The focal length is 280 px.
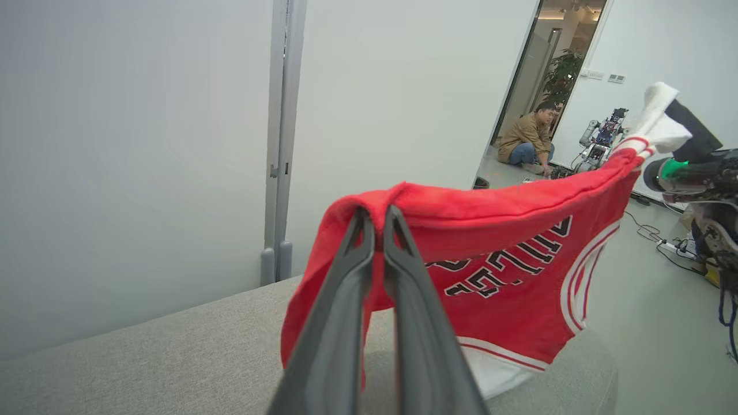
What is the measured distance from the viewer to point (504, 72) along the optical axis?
905mm

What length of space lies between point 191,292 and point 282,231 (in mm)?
253

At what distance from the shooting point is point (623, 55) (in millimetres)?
2839

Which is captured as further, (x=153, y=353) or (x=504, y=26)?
(x=504, y=26)

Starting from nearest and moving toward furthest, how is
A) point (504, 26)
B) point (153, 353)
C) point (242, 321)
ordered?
point (153, 353)
point (242, 321)
point (504, 26)

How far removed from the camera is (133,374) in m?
0.33

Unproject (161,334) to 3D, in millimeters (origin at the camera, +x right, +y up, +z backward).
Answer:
(-297, -195, -390)

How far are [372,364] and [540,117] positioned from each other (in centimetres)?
364.1

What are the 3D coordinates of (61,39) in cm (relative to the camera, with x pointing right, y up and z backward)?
(-38.3, 20.0, -32.1)

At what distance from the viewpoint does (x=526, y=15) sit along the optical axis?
87.0 cm

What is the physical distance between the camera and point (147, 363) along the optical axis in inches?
13.70

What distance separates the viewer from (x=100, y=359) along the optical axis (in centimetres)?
34.1

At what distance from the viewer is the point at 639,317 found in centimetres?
125.6

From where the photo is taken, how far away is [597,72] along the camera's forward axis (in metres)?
3.04

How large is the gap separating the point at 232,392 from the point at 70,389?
0.19 m

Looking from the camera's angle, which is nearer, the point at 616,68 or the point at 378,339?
the point at 378,339

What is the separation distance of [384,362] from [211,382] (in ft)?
0.76

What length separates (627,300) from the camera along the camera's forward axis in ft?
4.46

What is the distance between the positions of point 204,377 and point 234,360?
3.9cm

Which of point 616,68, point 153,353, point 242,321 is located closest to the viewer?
point 153,353

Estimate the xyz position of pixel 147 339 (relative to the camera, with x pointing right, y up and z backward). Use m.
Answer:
(-0.310, -0.198, -0.379)

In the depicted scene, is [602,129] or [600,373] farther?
[602,129]

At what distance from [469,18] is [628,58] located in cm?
341.7
